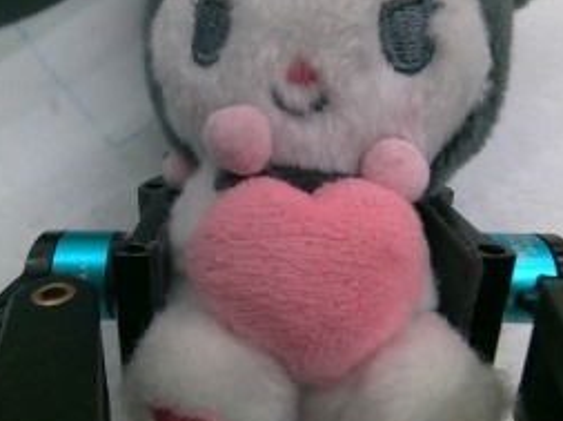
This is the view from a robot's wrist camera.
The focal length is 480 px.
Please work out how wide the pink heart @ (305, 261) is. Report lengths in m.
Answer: About 0.023 m.
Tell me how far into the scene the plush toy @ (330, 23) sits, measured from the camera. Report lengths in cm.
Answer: About 5.7 cm.
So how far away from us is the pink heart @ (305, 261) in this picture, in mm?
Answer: About 48 mm.
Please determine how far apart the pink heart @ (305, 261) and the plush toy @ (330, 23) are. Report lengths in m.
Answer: About 0.028 m.
